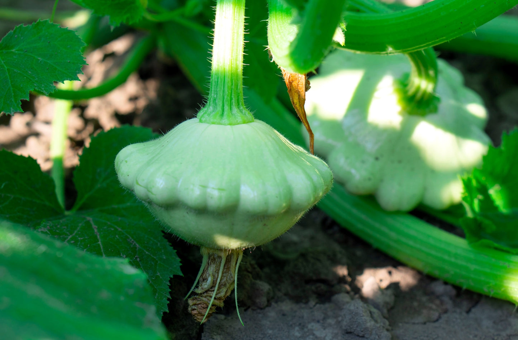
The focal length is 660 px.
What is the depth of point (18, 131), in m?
0.466
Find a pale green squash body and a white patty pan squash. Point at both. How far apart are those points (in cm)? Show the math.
Pale green squash body: pixel (393, 132), depth ~ 41.3 cm
White patty pan squash: pixel (223, 181), depth ~ 28.8 cm
Gap in the image plane ~ 10.4 cm
Depth gap = 41.3 - 28.8 = 12.5 cm
Straight-line distance = sqrt(gap in the image plane**2 + depth gap**2) = sqrt(10.4**2 + 12.5**2) = 16.3 cm
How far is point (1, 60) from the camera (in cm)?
33.1
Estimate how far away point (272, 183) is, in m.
0.293
